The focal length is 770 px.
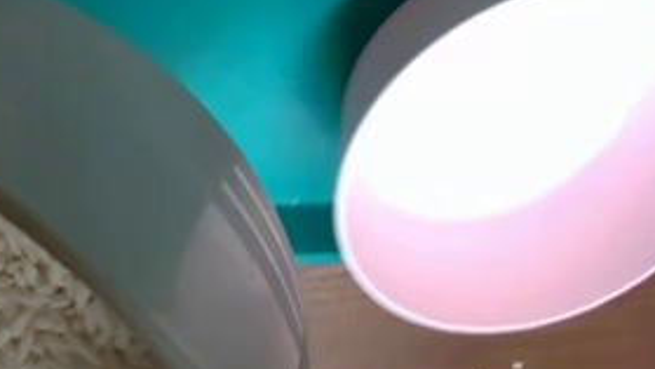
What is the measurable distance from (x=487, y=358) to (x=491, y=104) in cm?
14.1

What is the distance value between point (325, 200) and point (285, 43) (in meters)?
0.062

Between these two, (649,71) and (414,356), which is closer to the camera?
(649,71)

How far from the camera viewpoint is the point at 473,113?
0.784 ft

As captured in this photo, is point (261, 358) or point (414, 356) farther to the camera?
point (414, 356)

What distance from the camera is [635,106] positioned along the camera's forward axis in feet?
0.780

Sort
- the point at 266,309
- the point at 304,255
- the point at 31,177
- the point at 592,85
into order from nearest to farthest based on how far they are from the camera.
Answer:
the point at 31,177
the point at 266,309
the point at 592,85
the point at 304,255

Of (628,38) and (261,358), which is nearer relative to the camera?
(261,358)

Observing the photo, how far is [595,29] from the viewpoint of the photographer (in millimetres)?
217

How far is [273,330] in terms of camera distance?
8.4 cm

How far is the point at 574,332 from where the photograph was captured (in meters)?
0.337

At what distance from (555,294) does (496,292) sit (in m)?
0.019

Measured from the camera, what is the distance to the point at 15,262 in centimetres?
11.7

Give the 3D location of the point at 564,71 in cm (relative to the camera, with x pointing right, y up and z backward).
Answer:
(7.2, 3.5, -23.3)

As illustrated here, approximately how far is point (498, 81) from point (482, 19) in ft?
0.190

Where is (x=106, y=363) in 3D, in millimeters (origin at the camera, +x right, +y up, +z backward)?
(-35, -28, -121)

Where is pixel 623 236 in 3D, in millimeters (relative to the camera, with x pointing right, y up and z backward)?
(95, -16, -248)

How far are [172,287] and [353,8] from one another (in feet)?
0.543

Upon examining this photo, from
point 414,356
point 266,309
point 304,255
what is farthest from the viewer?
point 414,356

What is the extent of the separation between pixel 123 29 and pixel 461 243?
0.415ft

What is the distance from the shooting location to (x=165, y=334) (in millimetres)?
64

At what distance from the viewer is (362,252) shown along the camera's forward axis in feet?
0.715

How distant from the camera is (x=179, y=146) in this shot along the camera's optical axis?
0.089 metres
